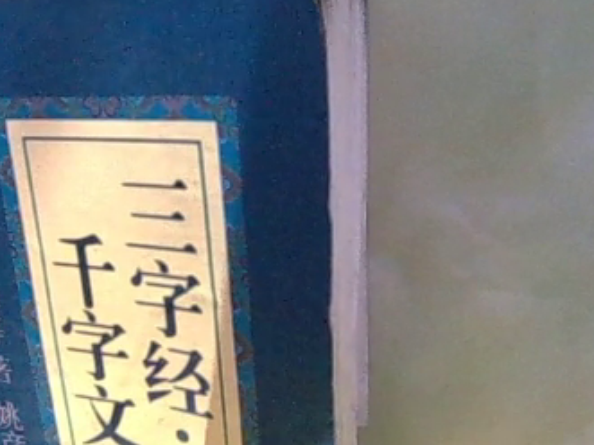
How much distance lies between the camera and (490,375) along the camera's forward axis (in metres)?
0.089

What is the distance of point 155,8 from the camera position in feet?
0.240

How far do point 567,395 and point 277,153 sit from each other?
48 mm

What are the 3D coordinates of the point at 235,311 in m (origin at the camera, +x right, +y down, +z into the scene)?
(-0.007, 0.010, 0.080)

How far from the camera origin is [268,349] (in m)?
0.080

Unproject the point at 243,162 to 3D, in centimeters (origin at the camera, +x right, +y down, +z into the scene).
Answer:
(-0.6, -0.6, 7.5)

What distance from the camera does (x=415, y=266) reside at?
89 mm

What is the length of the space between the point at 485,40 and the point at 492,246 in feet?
0.079

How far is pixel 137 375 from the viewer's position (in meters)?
0.087

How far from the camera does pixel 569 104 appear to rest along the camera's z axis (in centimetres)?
8.0

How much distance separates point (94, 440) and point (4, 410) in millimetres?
15

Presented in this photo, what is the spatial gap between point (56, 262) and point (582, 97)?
0.065 metres

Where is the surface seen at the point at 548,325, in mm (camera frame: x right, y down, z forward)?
(31, 13, 86)

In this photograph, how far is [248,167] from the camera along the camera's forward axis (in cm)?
7.5

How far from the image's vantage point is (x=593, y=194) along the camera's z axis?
0.267ft

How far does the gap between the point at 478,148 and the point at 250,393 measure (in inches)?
1.56

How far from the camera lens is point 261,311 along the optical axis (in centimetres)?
7.9
